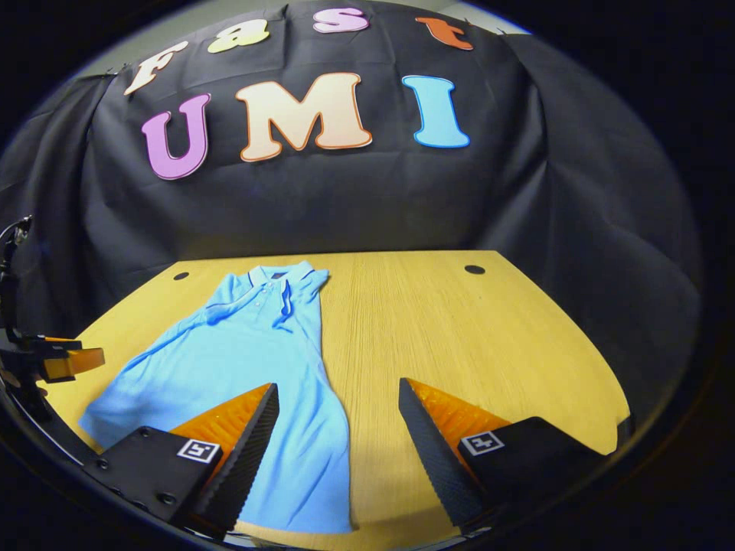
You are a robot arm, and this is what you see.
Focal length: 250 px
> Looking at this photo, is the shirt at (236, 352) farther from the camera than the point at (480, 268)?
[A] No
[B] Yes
A
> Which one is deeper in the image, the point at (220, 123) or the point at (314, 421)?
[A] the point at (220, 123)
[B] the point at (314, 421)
A
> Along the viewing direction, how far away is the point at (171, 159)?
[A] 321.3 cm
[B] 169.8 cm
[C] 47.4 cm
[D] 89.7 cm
C
